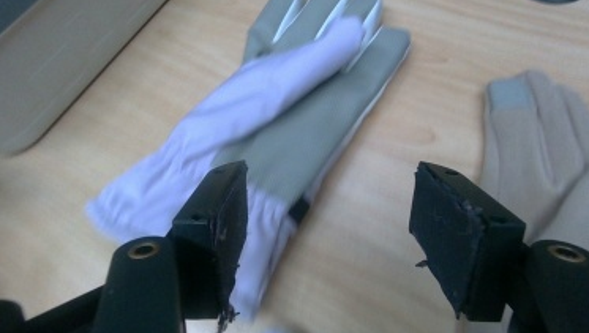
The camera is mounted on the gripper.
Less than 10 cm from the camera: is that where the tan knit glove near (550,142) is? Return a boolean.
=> False
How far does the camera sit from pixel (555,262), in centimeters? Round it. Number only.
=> 6
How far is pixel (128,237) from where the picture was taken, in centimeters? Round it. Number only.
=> 19
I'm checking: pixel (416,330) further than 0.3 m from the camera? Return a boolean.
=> False
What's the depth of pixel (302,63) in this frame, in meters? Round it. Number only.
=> 0.21
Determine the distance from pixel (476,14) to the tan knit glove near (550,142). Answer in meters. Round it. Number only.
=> 0.12
